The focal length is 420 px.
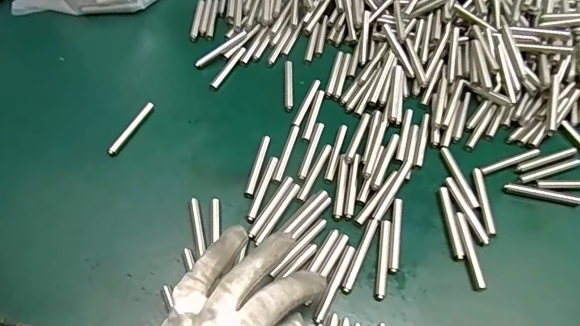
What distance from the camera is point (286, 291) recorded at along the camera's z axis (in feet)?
0.802

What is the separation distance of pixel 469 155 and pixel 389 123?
0.234ft

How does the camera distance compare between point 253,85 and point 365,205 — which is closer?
point 365,205

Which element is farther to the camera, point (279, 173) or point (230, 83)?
point (230, 83)

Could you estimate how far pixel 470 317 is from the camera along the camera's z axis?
0.951 feet

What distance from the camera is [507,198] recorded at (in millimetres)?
344

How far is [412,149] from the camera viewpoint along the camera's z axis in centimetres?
35.8

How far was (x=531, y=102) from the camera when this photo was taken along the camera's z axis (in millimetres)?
384

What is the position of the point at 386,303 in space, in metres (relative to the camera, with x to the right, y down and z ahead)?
(0.066, 0.097, 0.292)

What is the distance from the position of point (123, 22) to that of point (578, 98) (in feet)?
1.524

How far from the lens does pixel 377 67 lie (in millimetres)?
408

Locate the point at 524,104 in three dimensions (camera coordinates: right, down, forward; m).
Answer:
(0.212, -0.053, 0.383)

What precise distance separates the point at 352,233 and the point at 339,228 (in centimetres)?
1.0

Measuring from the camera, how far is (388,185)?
33.5 centimetres

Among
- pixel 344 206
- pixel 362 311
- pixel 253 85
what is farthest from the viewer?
pixel 253 85

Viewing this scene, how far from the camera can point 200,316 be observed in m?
0.240

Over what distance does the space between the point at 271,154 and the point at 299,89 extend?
0.079 metres

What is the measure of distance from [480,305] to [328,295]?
108mm

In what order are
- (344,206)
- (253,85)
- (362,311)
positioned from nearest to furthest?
(362,311) → (344,206) → (253,85)

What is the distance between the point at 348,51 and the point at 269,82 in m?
0.090

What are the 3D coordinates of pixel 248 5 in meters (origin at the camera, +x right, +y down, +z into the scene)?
(-0.044, -0.169, 0.454)

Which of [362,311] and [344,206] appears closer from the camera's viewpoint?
[362,311]

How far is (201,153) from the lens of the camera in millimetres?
360
